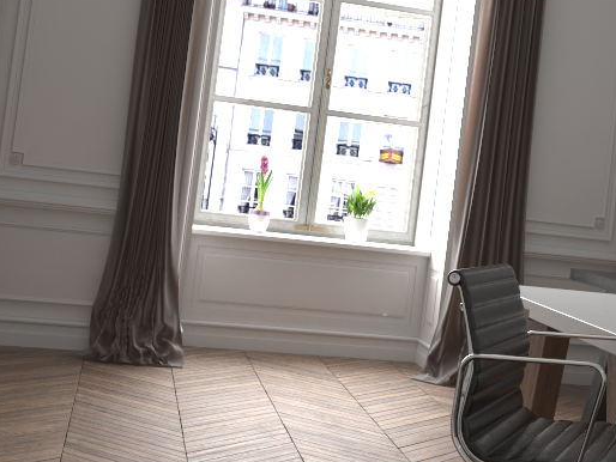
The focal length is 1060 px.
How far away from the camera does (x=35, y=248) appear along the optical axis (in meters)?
5.87

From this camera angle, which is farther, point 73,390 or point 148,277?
point 148,277

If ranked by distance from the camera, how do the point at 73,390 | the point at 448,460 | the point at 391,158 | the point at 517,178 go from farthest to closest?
the point at 391,158, the point at 517,178, the point at 73,390, the point at 448,460

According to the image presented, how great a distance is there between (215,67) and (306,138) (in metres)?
0.75

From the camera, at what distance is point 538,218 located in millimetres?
6325

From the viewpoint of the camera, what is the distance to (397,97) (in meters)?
9.66

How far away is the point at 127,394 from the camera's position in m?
5.02

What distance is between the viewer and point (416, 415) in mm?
5152

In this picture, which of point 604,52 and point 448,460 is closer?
point 448,460

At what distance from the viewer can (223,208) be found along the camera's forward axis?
957 cm

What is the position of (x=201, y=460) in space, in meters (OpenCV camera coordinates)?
(-0.38, 0.84, 4.08)

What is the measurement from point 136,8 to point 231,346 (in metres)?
2.05

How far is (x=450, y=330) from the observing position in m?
6.15

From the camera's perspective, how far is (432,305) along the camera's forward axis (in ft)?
21.0

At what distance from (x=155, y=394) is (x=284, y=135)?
4842 mm

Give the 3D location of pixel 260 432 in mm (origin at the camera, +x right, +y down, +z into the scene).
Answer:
(-190, 837, 4561)

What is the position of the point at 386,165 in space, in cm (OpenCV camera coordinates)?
(72, -60, 970)

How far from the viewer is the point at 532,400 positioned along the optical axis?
3.82 metres

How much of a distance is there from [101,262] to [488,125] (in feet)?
7.56

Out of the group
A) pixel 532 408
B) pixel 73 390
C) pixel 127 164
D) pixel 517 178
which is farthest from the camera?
pixel 517 178

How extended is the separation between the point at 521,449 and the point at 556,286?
394cm

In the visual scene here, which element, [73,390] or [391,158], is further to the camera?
[391,158]

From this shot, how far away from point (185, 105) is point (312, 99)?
1148mm
